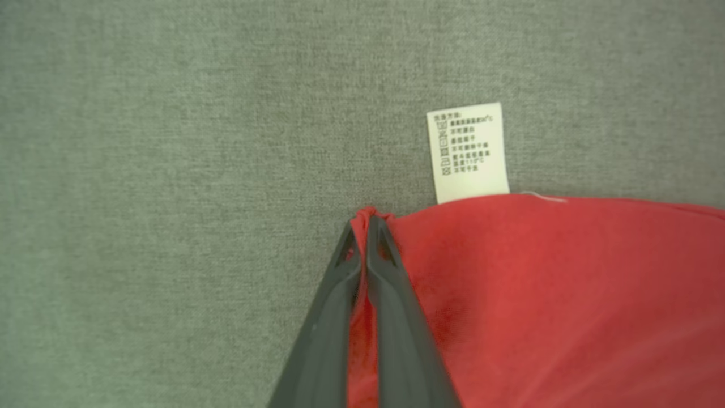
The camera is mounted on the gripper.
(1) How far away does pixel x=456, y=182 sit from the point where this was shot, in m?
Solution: Roughly 0.092 m.
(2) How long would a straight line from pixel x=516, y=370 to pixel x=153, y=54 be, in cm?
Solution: Roughly 16.3 cm in a straight line.
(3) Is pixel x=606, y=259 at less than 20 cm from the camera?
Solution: yes
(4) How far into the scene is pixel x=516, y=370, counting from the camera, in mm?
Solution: It's roughly 97 mm from the lens.
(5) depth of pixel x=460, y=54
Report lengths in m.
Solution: Close to 0.088 m.
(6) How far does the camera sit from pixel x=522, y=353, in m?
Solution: About 0.096 m.
